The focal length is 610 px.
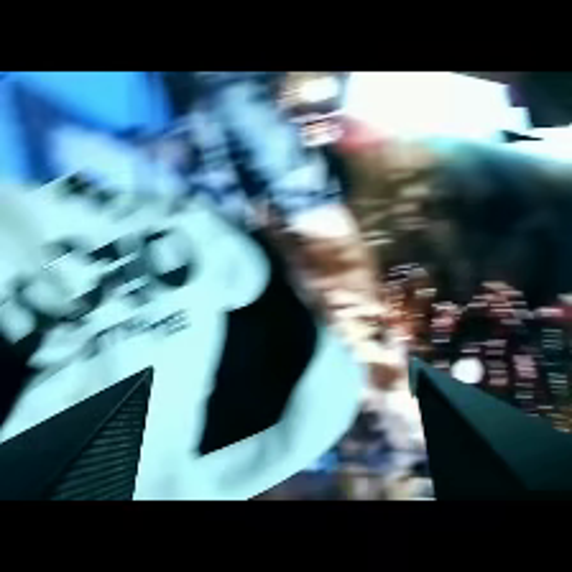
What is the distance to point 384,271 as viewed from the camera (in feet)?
1.207

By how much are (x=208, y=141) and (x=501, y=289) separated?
0.198 meters

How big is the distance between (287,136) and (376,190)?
6.2 centimetres

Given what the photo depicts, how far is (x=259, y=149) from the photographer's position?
0.364 metres

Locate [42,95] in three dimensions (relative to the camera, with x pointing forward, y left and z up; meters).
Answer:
(0.358, 0.131, 0.117)

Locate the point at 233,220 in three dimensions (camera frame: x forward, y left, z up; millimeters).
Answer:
(360, 20, 44)

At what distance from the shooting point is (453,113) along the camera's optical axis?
14.54 inches

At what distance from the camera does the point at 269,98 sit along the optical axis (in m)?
0.363

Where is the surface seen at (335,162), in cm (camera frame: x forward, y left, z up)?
(36.7, -4.1, 8.0)

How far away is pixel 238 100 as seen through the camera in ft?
1.189

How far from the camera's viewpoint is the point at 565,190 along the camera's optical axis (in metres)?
0.374

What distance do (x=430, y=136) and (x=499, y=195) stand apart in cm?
5.5

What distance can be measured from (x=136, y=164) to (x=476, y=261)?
0.693 ft

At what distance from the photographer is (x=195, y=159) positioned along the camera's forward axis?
361mm

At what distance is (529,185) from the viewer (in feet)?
1.225

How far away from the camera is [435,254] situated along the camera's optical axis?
371 mm

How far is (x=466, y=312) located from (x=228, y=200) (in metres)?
0.159

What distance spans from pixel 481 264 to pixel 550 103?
10.6 centimetres
